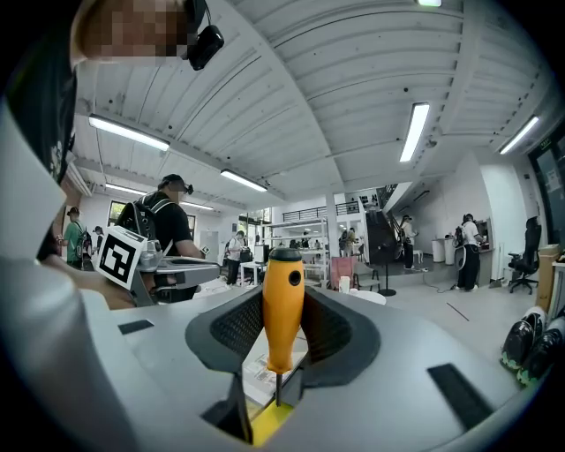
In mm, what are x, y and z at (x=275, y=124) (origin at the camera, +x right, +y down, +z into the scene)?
(-109, -1432, 1717)

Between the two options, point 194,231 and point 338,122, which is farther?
point 194,231

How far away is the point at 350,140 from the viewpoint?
6.390 feet

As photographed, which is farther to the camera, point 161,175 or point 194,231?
point 194,231

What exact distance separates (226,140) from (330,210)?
2980mm

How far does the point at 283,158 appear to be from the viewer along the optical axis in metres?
2.530

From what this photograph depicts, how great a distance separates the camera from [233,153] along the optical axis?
89.91 inches

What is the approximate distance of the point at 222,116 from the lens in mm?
1483

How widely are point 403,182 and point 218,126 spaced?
4202mm

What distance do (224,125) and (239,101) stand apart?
481mm

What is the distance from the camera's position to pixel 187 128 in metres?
1.545

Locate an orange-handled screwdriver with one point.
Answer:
(283, 309)

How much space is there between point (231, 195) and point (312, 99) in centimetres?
380.5

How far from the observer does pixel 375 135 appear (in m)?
1.734

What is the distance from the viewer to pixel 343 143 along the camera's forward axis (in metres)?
2.032

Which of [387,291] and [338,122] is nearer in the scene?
[338,122]

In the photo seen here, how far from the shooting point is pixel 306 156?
2465 millimetres

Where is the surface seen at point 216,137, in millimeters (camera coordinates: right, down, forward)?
(-1079, -1386, 1839)
